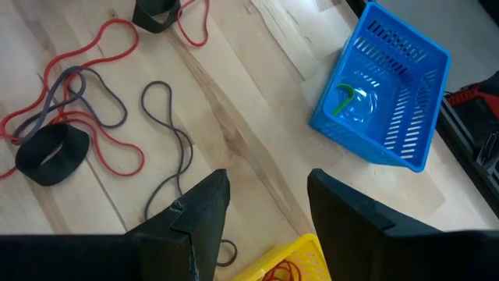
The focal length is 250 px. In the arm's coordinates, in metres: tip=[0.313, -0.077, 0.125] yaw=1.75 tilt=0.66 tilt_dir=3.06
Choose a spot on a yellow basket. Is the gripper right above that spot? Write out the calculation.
Yellow basket: at (302, 257)
Where the gripper would land: (230, 196)
Error right in the picture ≈ 0.059 m
Error up in the picture ≈ -0.050 m
Picture right, in the arm's axes = (cos(yaw), sin(yaw)) = (cos(1.75), sin(1.75)) = (-0.178, 0.984)
Picture up, in the arm's axes = (-sin(yaw), cos(yaw)) = (-0.984, -0.178)
Move = error right · picture right + error up · picture up = 0.059 · (-0.178, 0.984) + (-0.050) · (-0.984, -0.178) = (0.039, 0.067) m
New position = tip + move = (0.313, -0.077) + (0.039, 0.067) = (0.352, -0.010) m
Distance to move = √(0.039² + 0.067²) = 0.078 m
Lined up (within 0.02 m)? 0.078 ≥ 0.02, so no
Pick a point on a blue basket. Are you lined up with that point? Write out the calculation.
Blue basket: at (394, 63)
Where the gripper would land: (230, 196)
Error right in the picture ≈ 0.196 m
Error up in the picture ≈ 0.162 m
Picture right, in the arm's axes = (cos(yaw), sin(yaw)) = (cos(1.75), sin(1.75)) = (-0.178, 0.984)
Picture up, in the arm's axes = (-sin(yaw), cos(yaw)) = (-0.984, -0.178)
Move = error right · picture right + error up · picture up = 0.196 · (-0.178, 0.984) + 0.162 · (-0.984, -0.178) = (-0.194, 0.164) m
New position = tip + move = (0.313, -0.077) + (-0.194, 0.164) = (0.119, 0.087) m
Distance to move = √((-0.194)² + 0.164²) = 0.254 m
Lined up (within 0.02 m)? 0.254 ≥ 0.02, so no
